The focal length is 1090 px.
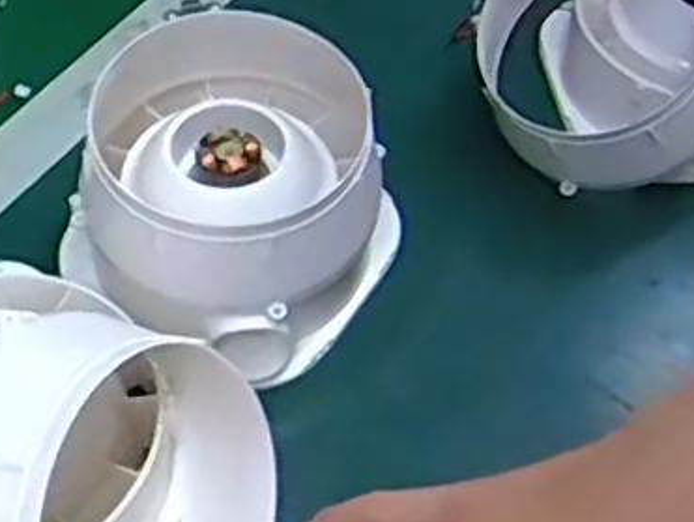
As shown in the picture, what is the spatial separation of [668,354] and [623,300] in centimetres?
3.4

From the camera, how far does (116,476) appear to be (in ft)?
1.290

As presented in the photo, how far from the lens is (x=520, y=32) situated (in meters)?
0.604

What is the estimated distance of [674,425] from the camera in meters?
0.342

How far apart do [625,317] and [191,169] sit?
0.685 ft

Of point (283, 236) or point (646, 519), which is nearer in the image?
point (646, 519)

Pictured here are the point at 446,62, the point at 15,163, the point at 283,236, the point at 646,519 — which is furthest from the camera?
the point at 446,62

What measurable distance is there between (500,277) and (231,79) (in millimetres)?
158

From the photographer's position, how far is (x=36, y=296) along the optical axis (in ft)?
1.441

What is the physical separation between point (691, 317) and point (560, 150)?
9.7cm

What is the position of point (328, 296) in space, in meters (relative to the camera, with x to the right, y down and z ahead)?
(-0.008, 0.015, 0.477)

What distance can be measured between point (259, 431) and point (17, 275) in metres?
0.125

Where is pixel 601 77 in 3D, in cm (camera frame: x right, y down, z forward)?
(12.6, -9.1, 54.3)

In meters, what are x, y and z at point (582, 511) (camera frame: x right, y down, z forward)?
(0.071, 0.075, 0.331)

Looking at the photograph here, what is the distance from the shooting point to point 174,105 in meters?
0.519

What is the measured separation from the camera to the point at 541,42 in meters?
0.607

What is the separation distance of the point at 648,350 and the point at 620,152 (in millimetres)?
91

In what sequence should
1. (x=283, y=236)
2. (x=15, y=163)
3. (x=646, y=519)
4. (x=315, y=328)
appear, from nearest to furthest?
(x=646, y=519) < (x=283, y=236) < (x=315, y=328) < (x=15, y=163)

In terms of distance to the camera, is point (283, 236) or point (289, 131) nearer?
point (283, 236)

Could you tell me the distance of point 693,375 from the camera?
48.8 centimetres

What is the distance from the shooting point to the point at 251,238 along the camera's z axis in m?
0.411

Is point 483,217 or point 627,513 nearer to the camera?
point 627,513

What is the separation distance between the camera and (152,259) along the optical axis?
429 mm
